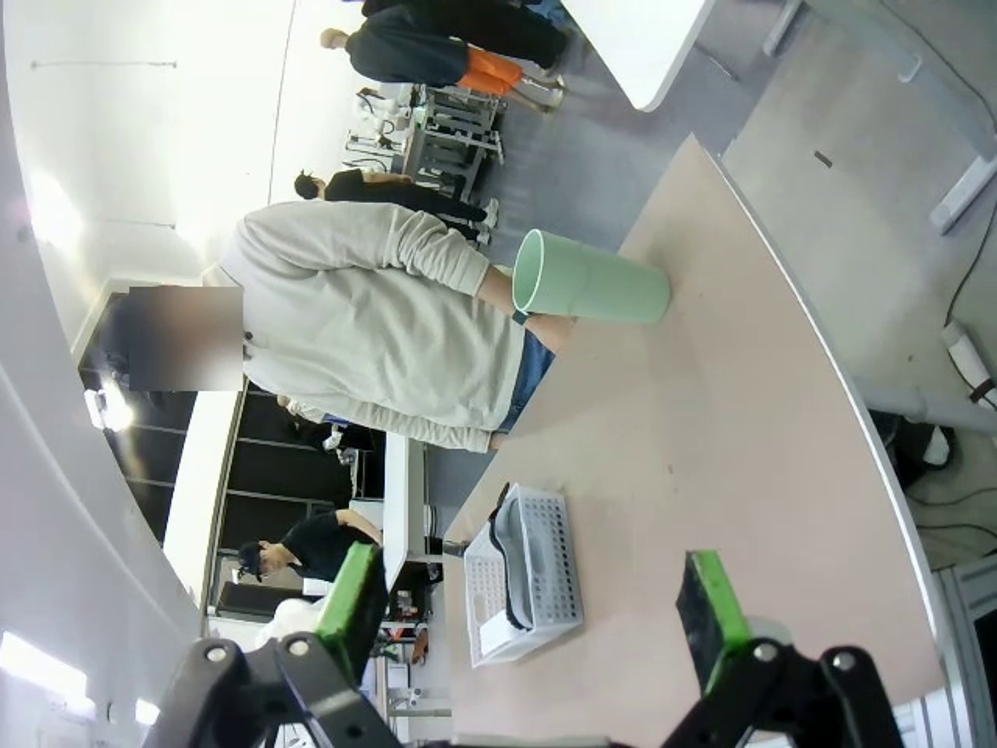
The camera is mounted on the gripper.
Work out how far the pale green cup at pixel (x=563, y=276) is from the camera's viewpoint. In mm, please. 546
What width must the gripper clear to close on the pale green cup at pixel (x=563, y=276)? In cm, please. 7.2
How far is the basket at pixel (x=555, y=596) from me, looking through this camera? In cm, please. 68.6
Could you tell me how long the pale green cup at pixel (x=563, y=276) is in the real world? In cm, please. 17.0
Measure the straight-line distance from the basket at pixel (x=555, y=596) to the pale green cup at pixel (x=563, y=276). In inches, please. 15.8
